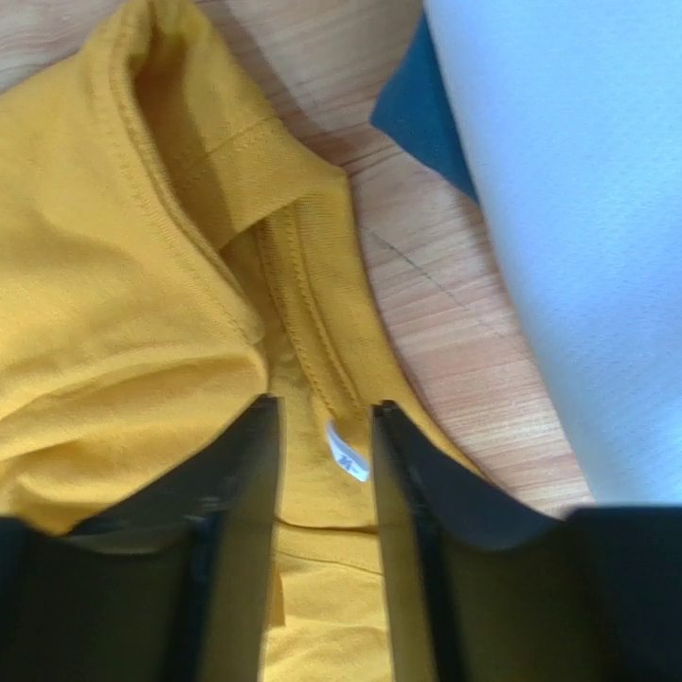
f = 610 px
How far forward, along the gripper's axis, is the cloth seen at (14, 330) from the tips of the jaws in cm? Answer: 3.3
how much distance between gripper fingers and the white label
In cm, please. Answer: 5.2
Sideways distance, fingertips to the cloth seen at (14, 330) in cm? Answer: left: 9.0
